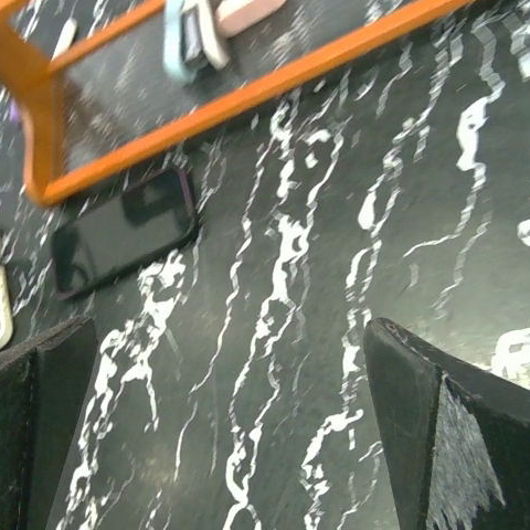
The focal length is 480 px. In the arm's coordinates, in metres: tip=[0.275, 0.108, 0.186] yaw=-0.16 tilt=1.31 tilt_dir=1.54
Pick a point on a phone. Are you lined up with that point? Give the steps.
Phone: pixel (142, 223)
Spot straight below the gripper: (361, 397)
Offset right in the image: about -0.164 m
Offset up in the image: about 0.153 m
Image right, in the arm's axes = (cos(yaw), sin(yaw)) = (cos(-0.16), sin(-0.16)) = (0.987, -0.159)
Image up, in the arm's axes = (-sin(yaw), cos(yaw)) = (0.159, 0.987)
Move = offset right * image right + offset up * image up = -0.164 * (0.987, -0.159) + 0.153 * (0.159, 0.987) = (-0.138, 0.177) m
Goal = tip + move = (0.275, 0.108) + (-0.138, 0.177) = (0.137, 0.285) m
Length of the move = sqrt((-0.138)^2 + 0.177^2) = 0.224 m
Lined up (within 0.02 m)? 0.224 >= 0.02, so no
